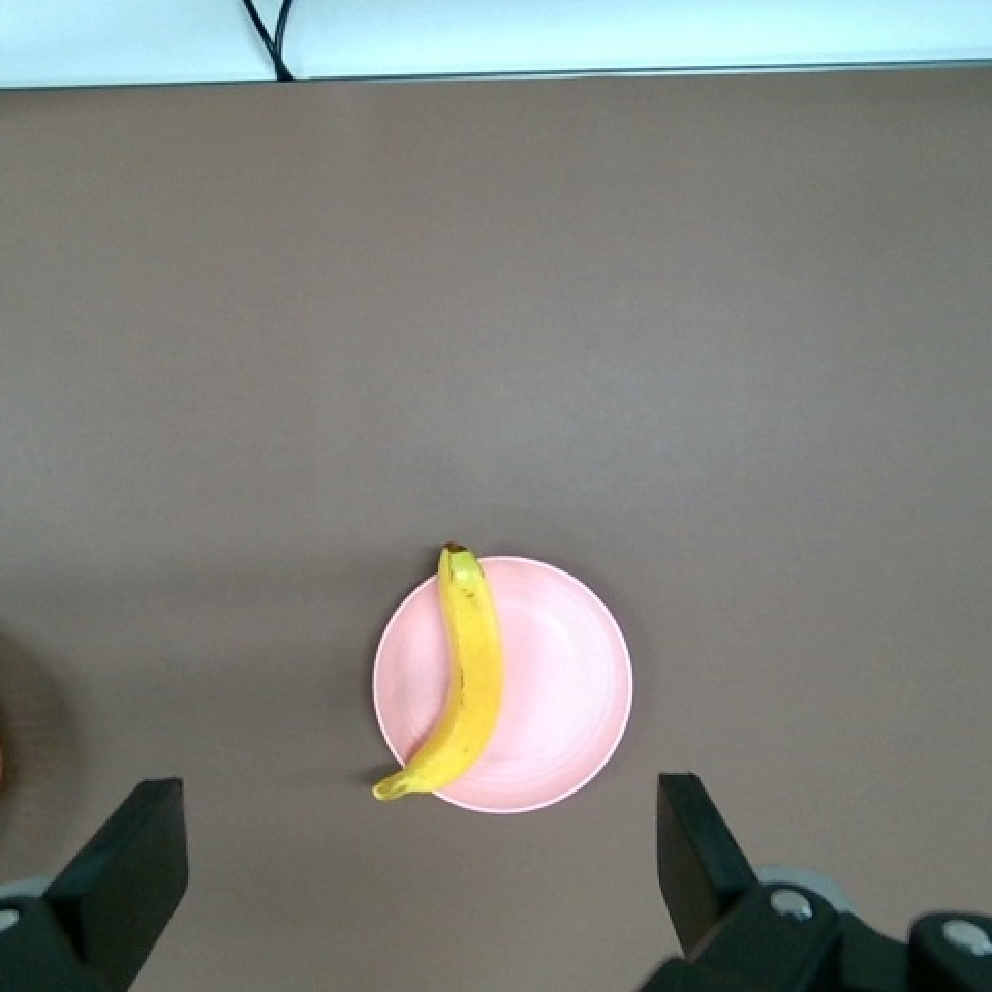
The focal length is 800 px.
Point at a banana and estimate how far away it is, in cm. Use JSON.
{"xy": [472, 707], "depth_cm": 57.9}
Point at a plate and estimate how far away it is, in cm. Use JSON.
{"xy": [567, 693], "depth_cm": 61.9}
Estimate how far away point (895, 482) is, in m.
0.62
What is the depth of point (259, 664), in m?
0.63
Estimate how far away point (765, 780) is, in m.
0.63
